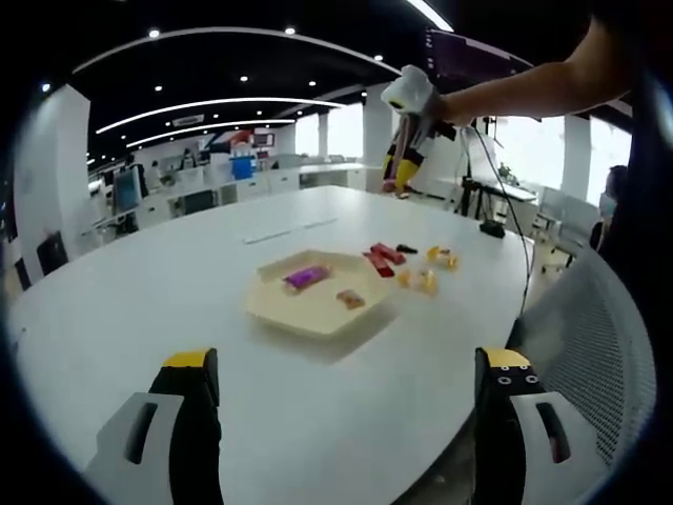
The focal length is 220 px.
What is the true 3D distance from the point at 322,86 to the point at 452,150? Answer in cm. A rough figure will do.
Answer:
336
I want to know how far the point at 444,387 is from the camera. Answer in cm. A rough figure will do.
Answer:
19
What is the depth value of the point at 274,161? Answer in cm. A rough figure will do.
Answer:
367
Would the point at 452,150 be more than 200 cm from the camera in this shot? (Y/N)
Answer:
Y
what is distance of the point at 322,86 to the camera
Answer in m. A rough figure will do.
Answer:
4.15
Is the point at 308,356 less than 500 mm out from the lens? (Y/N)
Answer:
Y
